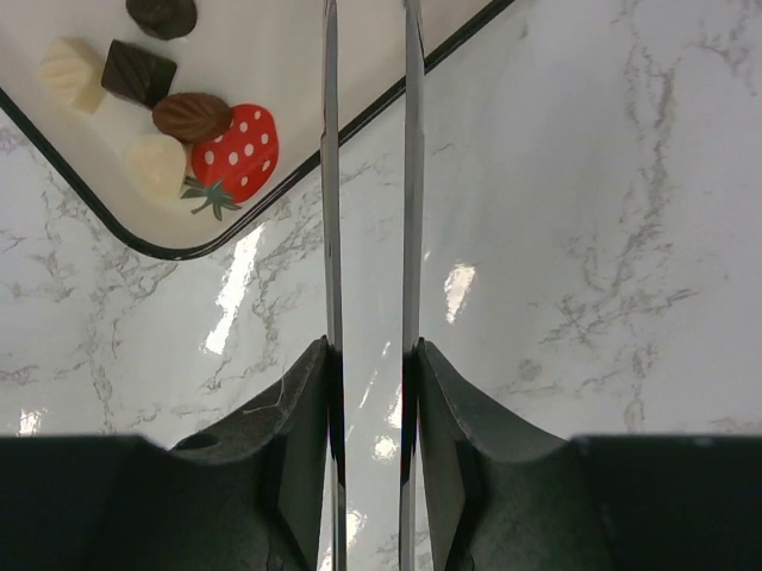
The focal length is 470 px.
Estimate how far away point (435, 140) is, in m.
0.233
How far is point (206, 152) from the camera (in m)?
0.238
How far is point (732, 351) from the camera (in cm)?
24.9
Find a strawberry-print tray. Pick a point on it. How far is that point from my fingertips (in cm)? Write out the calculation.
Where the fingertips would meet: at (372, 351), depth ≈ 14.9 cm
Strawberry-print tray: at (250, 52), depth ≈ 22.6 cm
Ahead = object depth - fingertip depth = 22.6 - 14.9 = 7.7 cm
Right of the fingertips ≈ -6.1 cm
Down from the fingertips ≈ -13.5 cm
Straight-line distance = sqrt(ahead^2 + right^2 + down^2) = sqrt(7.7^2 + (-6.1)^2 + (-13.5)^2) = 16.7 cm
